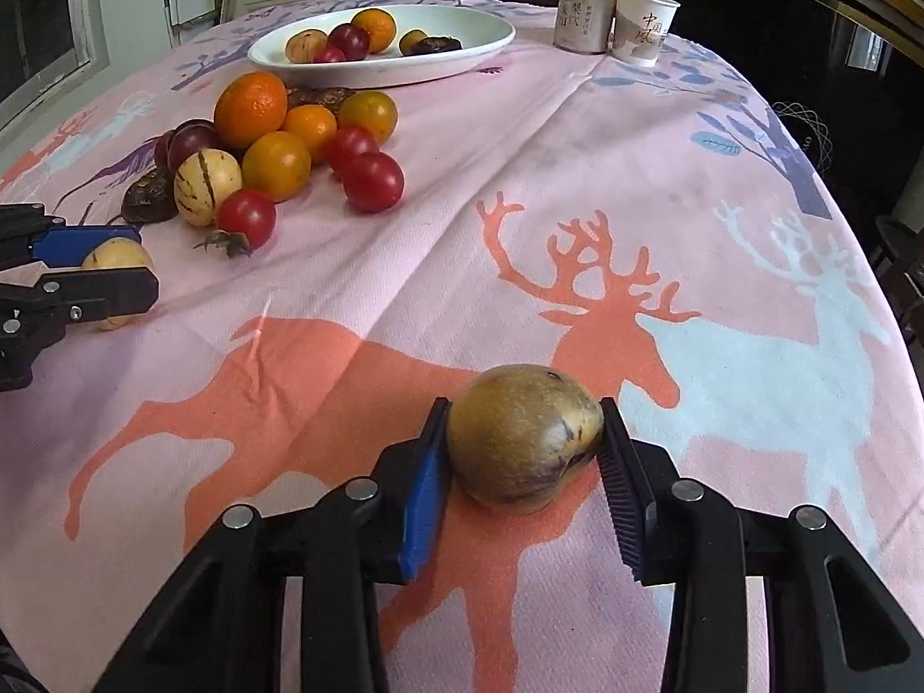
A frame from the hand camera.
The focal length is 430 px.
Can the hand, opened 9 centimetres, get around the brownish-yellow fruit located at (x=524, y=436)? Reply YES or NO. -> YES
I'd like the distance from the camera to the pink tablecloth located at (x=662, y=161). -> about 24.5 centimetres
